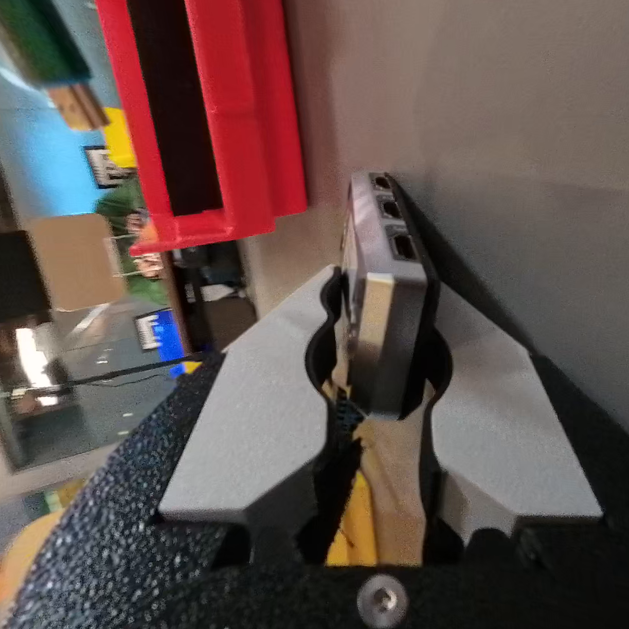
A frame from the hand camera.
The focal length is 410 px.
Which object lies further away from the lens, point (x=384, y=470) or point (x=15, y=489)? point (x=15, y=489)
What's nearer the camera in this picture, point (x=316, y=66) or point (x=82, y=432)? point (x=316, y=66)
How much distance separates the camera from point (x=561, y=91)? 0.3 feet
